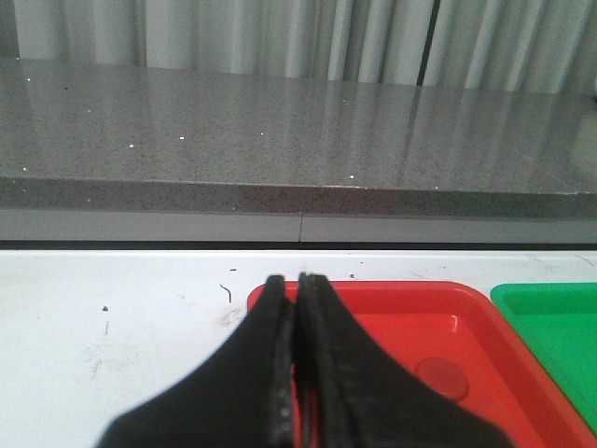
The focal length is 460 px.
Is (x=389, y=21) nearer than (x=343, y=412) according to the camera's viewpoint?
No

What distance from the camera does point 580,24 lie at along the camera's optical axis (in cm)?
121.5

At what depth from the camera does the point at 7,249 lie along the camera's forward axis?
22.42 inches

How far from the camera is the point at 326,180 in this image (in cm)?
60.1

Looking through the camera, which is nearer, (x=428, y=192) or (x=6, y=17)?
(x=428, y=192)

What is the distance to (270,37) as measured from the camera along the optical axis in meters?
1.156

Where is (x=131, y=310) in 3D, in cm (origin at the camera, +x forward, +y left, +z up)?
(48.6, 17.7, -11.3)

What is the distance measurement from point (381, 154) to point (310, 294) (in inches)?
24.84

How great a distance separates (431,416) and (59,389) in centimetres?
41.3

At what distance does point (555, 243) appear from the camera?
0.675 m

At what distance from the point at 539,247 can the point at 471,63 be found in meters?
0.703

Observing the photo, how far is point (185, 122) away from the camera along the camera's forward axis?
76.3 centimetres

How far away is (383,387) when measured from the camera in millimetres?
71

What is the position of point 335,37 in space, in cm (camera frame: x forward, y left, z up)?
(115.0, -9.0, 41.4)

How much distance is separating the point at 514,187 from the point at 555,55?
0.835 meters

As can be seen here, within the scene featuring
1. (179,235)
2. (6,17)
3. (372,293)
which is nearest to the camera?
(372,293)

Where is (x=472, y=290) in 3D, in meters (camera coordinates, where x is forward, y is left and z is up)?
(0.514, -0.193, -0.098)

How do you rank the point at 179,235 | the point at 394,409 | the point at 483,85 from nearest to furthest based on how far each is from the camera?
the point at 394,409, the point at 179,235, the point at 483,85

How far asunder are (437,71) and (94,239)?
988mm

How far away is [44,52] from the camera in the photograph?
1.077 meters

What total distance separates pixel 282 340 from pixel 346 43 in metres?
1.171

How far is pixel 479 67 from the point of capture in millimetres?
1231
